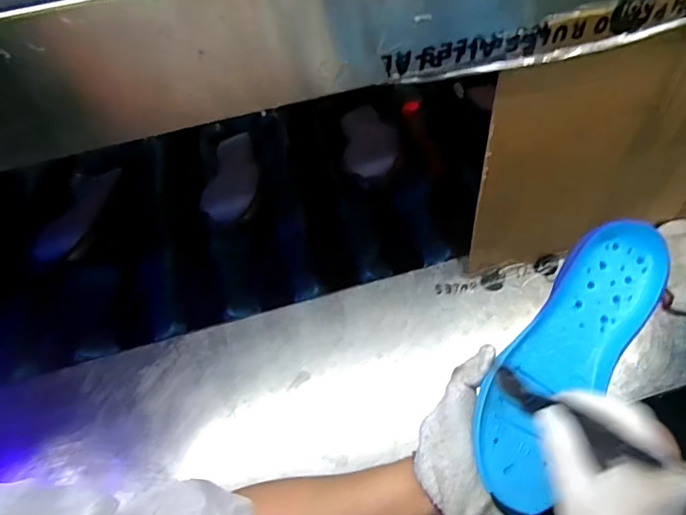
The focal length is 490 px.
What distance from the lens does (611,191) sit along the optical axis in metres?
0.513

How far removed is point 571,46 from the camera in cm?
35.9

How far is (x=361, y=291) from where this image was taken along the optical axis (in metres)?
0.635

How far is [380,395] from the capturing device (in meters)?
0.575

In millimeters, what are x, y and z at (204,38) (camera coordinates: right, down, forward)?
(-152, -248, 618)

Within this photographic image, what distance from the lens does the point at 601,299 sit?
0.387 metres

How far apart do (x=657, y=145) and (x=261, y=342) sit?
49.2 cm

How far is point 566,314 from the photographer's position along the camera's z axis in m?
0.384

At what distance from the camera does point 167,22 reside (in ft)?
1.886

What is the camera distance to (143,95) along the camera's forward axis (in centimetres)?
61.3

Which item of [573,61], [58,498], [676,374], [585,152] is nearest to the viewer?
[58,498]

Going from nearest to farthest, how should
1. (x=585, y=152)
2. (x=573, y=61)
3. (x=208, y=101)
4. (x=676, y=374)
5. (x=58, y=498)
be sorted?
(x=58, y=498), (x=573, y=61), (x=585, y=152), (x=676, y=374), (x=208, y=101)

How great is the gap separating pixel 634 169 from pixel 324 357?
0.408m

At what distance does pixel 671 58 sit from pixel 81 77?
53.4cm

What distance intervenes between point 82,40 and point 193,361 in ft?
1.148

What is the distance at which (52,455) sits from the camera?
22.36 inches

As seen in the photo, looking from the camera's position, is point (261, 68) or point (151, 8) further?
point (261, 68)

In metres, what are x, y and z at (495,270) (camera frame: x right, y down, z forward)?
(0.199, 0.018, 0.615)

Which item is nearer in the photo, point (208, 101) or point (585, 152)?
point (585, 152)

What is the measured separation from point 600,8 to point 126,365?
0.603 metres

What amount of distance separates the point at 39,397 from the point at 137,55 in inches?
15.54

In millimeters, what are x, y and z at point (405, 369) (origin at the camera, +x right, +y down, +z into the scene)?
(78, 137, 583)

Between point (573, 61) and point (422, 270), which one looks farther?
point (422, 270)
